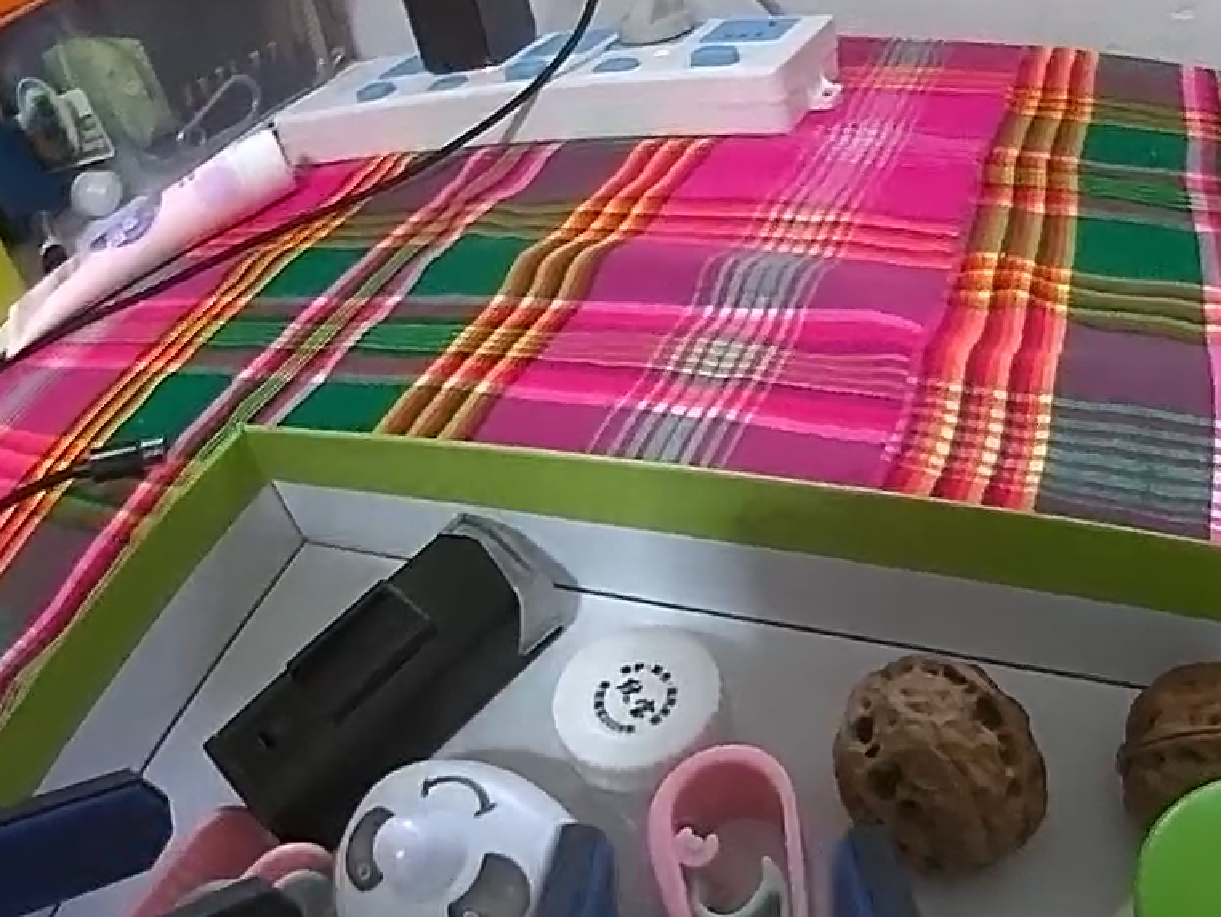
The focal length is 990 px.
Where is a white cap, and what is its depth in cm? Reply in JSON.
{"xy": [635, 699], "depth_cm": 14.7}
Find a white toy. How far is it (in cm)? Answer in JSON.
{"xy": [447, 845], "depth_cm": 13.2}
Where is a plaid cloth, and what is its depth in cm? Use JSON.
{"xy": [1026, 281], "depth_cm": 23.9}
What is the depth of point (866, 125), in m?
0.32
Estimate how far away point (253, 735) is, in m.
0.15
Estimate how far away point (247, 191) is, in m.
0.36
